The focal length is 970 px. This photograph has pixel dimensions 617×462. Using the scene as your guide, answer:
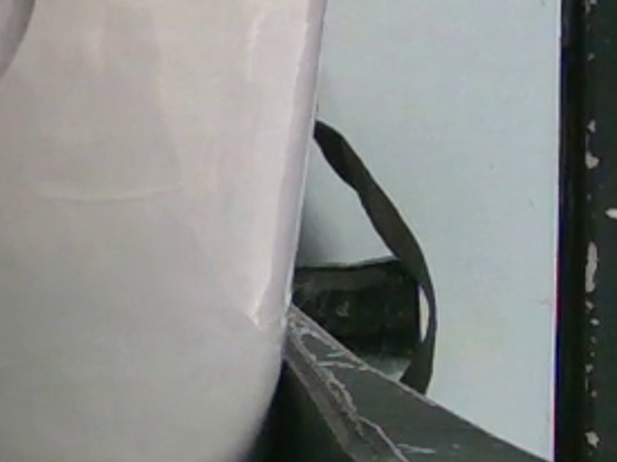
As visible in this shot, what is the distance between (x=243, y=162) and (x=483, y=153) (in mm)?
223

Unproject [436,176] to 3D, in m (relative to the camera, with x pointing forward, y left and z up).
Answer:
(0.303, -0.035, 0.017)

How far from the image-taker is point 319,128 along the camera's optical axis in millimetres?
296

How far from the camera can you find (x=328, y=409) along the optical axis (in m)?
0.099

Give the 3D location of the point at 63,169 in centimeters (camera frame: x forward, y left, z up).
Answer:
(7.9, 2.0, 0.5)

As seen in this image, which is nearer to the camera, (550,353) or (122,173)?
(122,173)

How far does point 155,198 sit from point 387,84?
24.0cm

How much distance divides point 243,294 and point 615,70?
242mm

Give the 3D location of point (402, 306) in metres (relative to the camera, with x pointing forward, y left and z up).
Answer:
(0.262, -0.022, -0.019)

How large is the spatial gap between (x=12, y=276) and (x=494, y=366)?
0.211m

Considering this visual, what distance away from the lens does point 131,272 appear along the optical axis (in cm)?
8.5

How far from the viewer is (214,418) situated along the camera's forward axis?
9.7 centimetres

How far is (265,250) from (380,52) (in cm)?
23.4

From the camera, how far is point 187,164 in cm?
8.4

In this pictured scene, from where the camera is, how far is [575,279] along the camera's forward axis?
0.939ft

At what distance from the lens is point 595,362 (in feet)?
0.901

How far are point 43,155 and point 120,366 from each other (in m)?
0.021

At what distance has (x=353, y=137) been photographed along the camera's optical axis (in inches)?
12.18

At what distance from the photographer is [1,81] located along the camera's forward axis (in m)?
0.075
